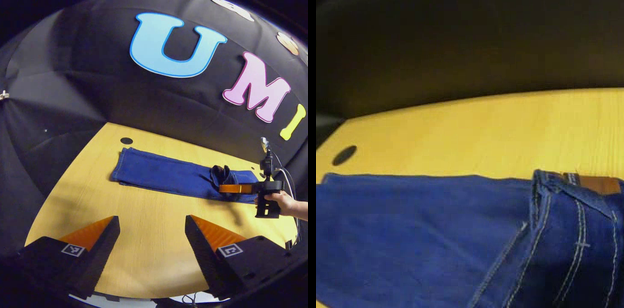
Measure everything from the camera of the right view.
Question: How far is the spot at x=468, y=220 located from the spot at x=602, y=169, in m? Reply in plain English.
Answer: Around 0.136 m.

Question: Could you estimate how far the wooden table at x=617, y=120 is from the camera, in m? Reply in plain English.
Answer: Maybe 0.298 m.

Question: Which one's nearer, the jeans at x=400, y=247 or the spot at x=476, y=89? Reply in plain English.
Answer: The jeans at x=400, y=247 is nearer.

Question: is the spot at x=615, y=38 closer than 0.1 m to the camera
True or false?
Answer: False.

